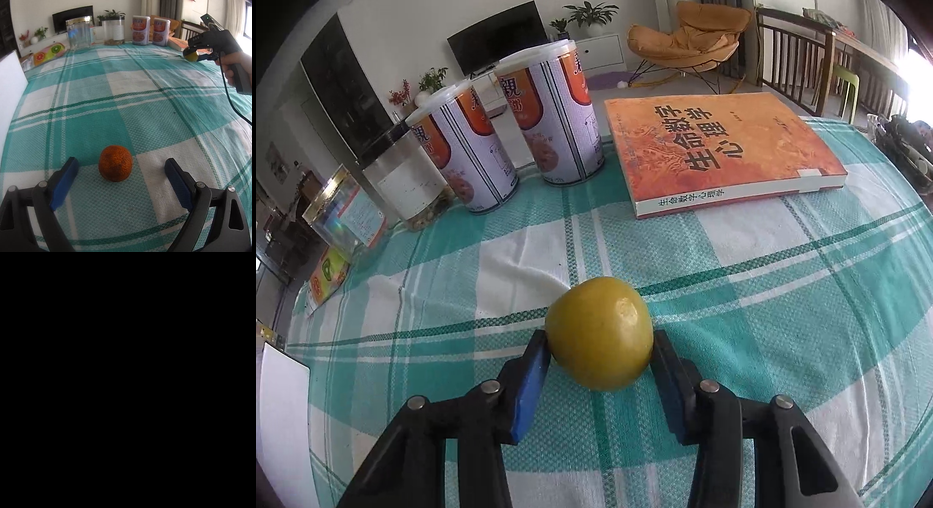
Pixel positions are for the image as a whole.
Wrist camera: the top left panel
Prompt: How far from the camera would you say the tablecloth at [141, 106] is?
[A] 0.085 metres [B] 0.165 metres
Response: B

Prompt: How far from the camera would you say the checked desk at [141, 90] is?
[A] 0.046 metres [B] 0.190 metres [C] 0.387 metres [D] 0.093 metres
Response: B

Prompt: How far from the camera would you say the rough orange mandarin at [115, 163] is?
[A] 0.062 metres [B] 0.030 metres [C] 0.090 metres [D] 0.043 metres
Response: C

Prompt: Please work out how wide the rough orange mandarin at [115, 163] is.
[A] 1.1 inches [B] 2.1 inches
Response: A

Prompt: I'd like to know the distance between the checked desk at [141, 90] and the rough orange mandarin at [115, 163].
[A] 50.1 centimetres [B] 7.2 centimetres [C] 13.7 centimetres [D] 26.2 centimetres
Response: C

